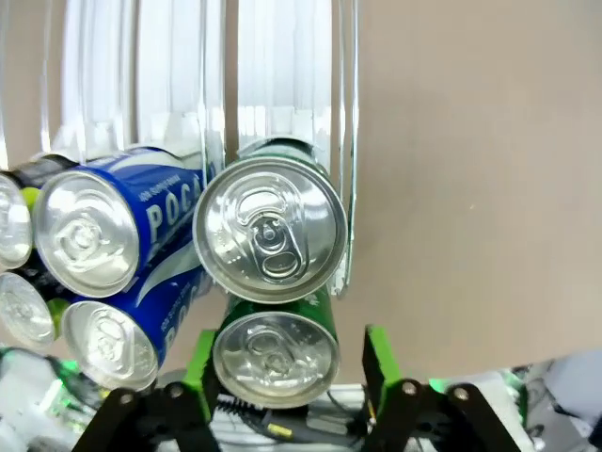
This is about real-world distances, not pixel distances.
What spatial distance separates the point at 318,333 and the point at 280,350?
0.017m

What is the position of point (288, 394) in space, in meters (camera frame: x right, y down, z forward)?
(-0.006, 0.068, 0.137)

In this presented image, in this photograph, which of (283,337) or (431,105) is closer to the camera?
(283,337)

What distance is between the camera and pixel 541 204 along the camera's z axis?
255 mm

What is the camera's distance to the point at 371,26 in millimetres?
208

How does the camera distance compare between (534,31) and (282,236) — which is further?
(534,31)

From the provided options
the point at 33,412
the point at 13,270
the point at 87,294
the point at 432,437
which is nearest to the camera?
the point at 432,437

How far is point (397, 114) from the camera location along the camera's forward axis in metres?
0.230

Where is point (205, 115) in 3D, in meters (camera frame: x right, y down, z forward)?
(-0.068, -0.084, 0.224)

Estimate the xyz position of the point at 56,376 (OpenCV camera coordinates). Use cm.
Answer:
(-45.0, 25.8, 47.7)

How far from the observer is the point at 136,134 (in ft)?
0.746

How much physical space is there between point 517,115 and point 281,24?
0.642 ft

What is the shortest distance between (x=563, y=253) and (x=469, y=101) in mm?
186

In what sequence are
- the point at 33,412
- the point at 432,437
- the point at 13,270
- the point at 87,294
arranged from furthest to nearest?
the point at 33,412 → the point at 13,270 → the point at 87,294 → the point at 432,437

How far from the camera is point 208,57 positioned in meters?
0.211

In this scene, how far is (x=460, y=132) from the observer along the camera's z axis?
0.234 metres

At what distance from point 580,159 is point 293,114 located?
26.8 centimetres

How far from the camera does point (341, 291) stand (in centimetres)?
27.4

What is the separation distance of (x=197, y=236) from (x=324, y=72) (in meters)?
0.160

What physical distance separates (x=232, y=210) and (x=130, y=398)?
2.73 inches

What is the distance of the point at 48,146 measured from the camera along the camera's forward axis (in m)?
0.232

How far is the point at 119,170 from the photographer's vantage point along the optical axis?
4.74 inches
